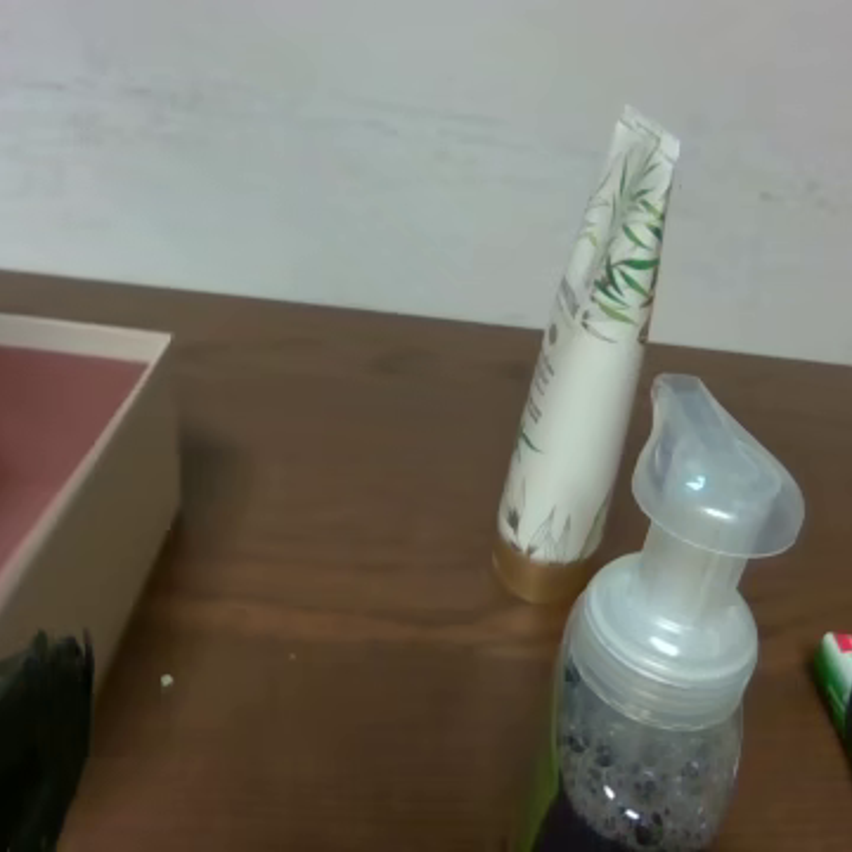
Which side edge, right or left, could the white leaf-printed tube reach with the shorter sideways trip? -> right
If the photo were read like a map with north at the top, which of the bottle seen at [659, 640] or the white leaf-printed tube would be further north? -> the white leaf-printed tube
Moving straight at a fixed speed, which of the bottle seen at [659, 640] or the white leaf-printed tube would take the camera more seconds to touch? -> the white leaf-printed tube
If a ripple spread out evenly in all directions from the camera, which object would it pass second, the bottle seen at [659, 640] or the white leaf-printed tube? -> the white leaf-printed tube
Which of the white leaf-printed tube or the bottle seen at [659, 640] survives longer if the picture is cropped upward from its bottom? -> the white leaf-printed tube
